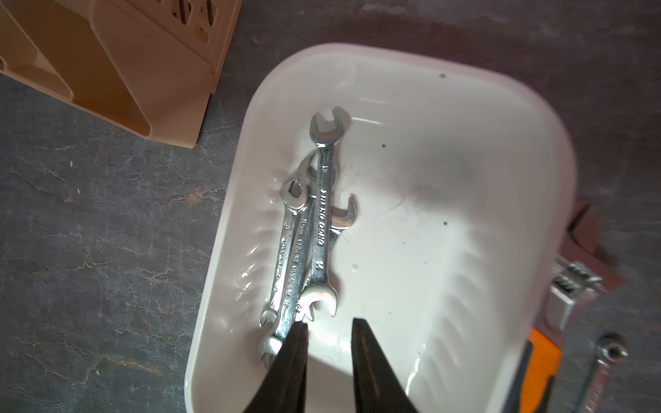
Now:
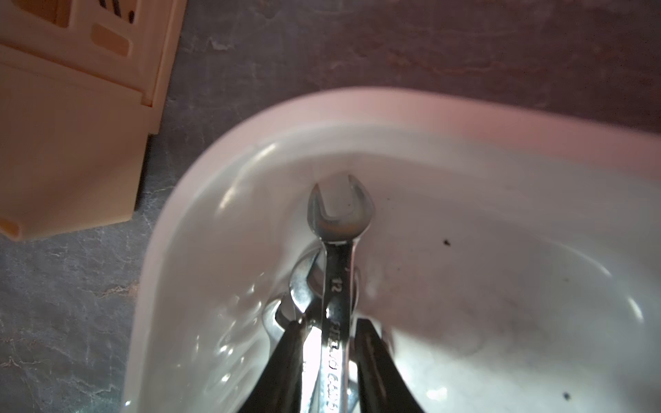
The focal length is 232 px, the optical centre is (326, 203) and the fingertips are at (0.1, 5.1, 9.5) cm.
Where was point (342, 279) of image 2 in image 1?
[328, 165]
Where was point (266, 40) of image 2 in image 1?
[286, 39]
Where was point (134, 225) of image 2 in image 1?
[193, 154]
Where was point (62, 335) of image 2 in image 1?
[131, 237]
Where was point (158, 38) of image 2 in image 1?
[222, 35]
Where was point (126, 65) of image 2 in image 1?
[206, 48]
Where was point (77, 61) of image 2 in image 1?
[187, 43]
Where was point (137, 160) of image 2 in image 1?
[202, 108]
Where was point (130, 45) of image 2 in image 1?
[209, 38]
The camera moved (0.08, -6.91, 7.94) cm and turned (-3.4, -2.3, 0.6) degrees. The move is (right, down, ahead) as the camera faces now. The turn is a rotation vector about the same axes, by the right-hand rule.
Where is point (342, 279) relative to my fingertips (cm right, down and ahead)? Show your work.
Same point in image 1: (328, 165)
Lens distortion: small
With the camera's turn undone = (328, 165) rotated by (3.4, 2.3, -0.6) degrees = (337, 151)
Disparity in y = 151 - 279 = -128 px
Pixels from centre = 151 - 203 = -52 px
Depth = (focal length * move down - pixels from centre * move ahead) / disparity = (232 * (-6.91) - (-52) * 7.94) / (-128) = (-1603.12 - (-412.88)) / (-128) = -1190.24 / (-128) = 9.3 cm
Right of the camera: about 0.6 cm
Down from the camera: about 2.8 cm
Offset = (right, down, depth) - fingertips = (0.6, 2.8, 9.3) - (0.1, 5.1, 9.5) = (0.5, -2.3, -0.2) cm
Between the fingers? no
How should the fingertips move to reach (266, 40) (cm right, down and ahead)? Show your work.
Same point in image 1: (286, 39)
Lens distortion: small
With the camera's turn undone = (286, 39) rotated by (3.4, 2.3, -0.6) degrees = (292, 19)
Disparity in x = 292 - 266 = 26 px
Pixels from centre = 292 - 326 = -34 px
Depth = (focal length * move right - pixels from centre * move ahead) / disparity = (232 * 0.08 - (-34) * 7.94) / 26 = (18.56 - (-269.96)) / 26 = 288.52 / 26 = 11.1 cm
Right of the camera: about -2.9 cm
Down from the camera: about -7.3 cm
Offset = (right, down, depth) - fingertips = (-2.9, -7.3, 11.1) - (0.1, 5.1, 9.5) = (-3.0, -12.4, 1.6) cm
Between the fingers? no
